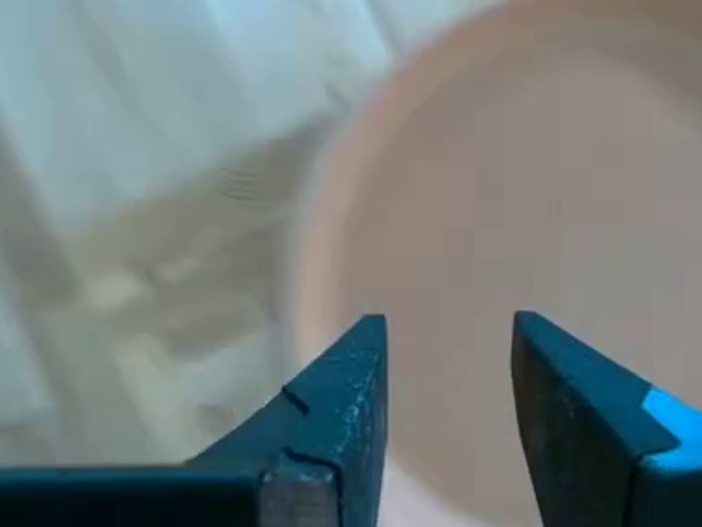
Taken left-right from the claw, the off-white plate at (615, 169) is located two inches right.
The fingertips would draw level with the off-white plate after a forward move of four inches.
